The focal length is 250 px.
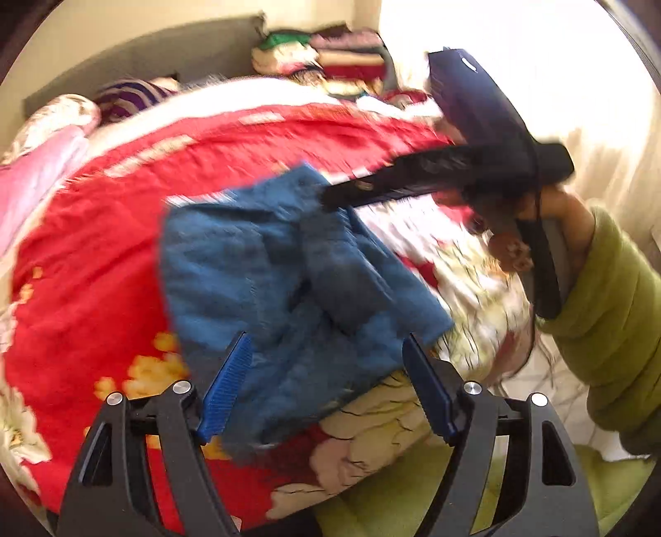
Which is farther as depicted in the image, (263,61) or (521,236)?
(263,61)

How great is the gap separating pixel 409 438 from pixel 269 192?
0.25 meters

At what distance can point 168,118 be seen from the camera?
651 mm

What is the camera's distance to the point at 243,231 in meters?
0.17

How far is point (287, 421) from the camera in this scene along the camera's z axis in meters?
0.13

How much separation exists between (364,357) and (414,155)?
12.7 cm

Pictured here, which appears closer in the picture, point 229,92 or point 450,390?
point 450,390

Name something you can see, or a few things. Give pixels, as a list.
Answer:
- red flowered bedspread [91, 264]
- green sleeve [611, 314]

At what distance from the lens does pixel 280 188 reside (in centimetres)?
24.2

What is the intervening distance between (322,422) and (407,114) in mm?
1587

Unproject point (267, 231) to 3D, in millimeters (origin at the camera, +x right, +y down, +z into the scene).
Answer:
(-45, -30, 178)

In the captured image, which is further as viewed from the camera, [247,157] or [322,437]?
[247,157]

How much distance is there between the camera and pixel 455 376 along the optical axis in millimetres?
78

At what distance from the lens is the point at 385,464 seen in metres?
0.15

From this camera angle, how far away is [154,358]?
147mm

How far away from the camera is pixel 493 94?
9.6 cm

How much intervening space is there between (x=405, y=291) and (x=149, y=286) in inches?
8.59

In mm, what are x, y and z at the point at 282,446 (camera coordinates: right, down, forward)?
(-30, 112, 135)
